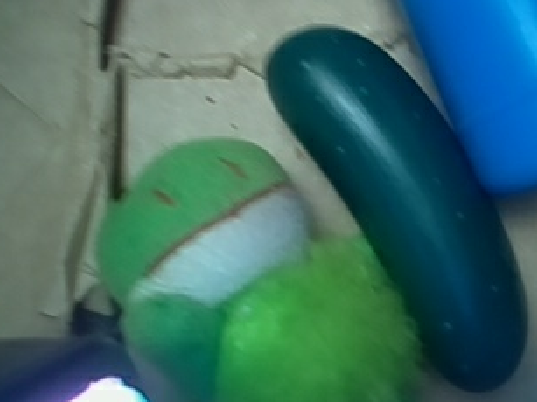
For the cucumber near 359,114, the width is 2.1 cm.
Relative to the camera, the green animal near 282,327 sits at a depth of 8.5 cm.
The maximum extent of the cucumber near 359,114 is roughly 6.8 cm.
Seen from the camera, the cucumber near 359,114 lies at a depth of 9.5 cm.
